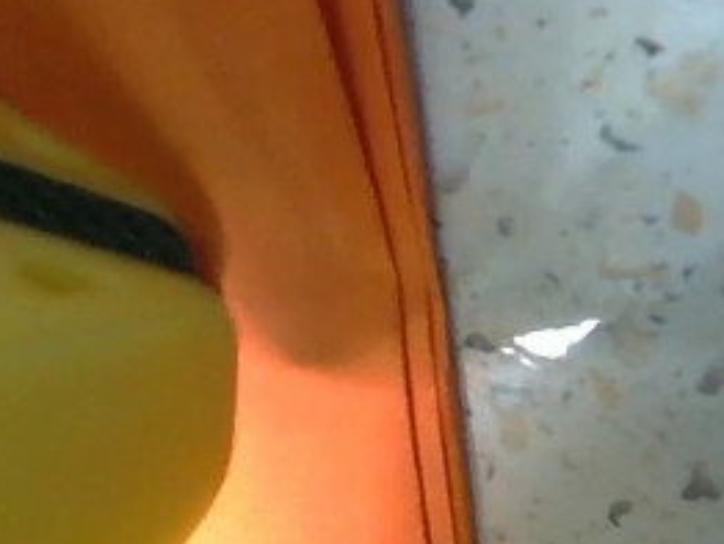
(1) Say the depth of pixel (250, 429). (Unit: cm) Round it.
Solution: approximately 8 cm
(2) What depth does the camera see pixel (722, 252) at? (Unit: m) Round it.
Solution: approximately 0.06 m
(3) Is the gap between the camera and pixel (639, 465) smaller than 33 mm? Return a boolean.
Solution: false
